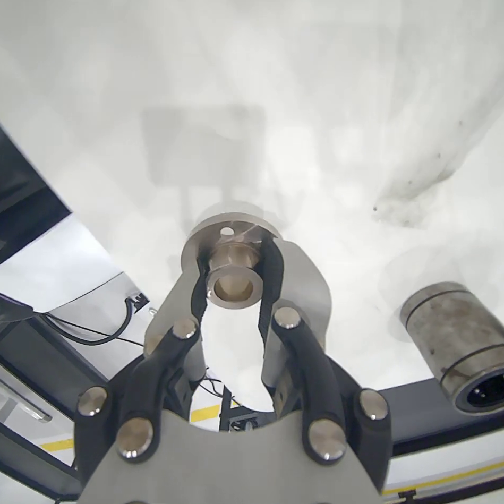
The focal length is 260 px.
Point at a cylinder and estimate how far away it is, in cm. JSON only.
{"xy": [472, 342], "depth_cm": 13.4}
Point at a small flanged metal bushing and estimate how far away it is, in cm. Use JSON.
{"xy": [232, 270], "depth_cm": 12.2}
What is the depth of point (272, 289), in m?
0.102
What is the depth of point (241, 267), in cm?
12.1
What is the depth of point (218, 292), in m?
0.132
